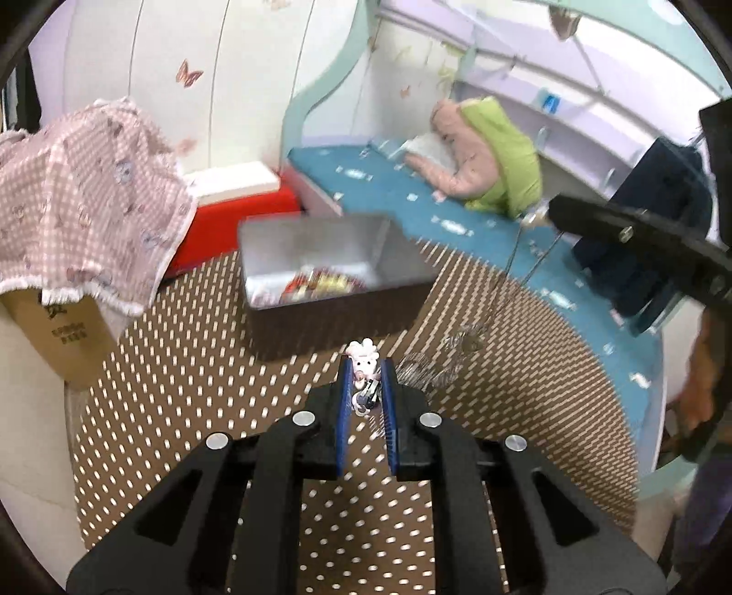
How far into the scene is point (378, 308), counting from the camera? Tell me briefly.
Answer:
Close to 207 millimetres.
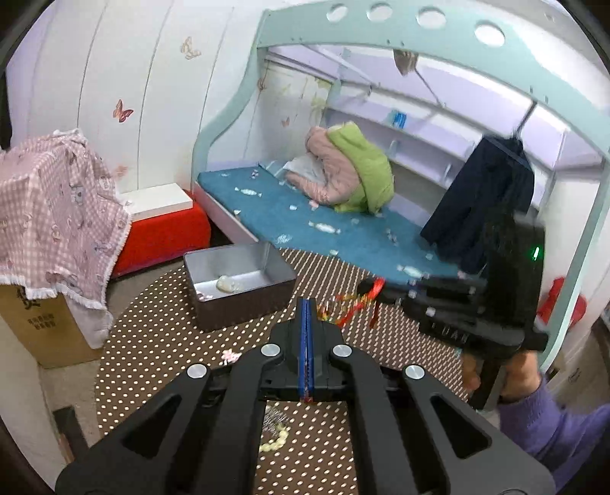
How far into the scene is point (363, 223), counting from the camera? Tell me briefly.
Answer:
Close to 1401 millimetres.
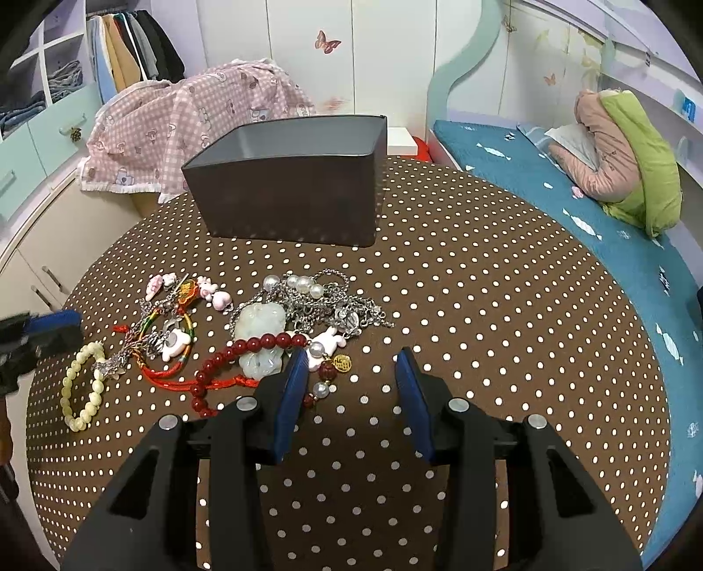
How far into the scene is point (415, 82), counting from the camera? Tell me briefly.
Answer:
Close to 1043 millimetres.
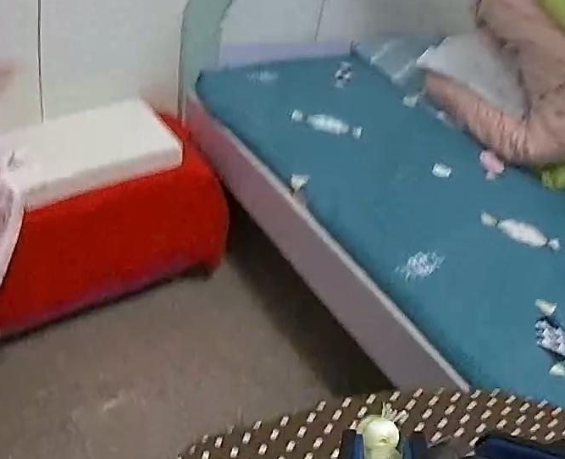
How far into the scene is point (506, 190), counting from the camera? Tell me briefly.
Answer:
Close to 1096 millimetres.
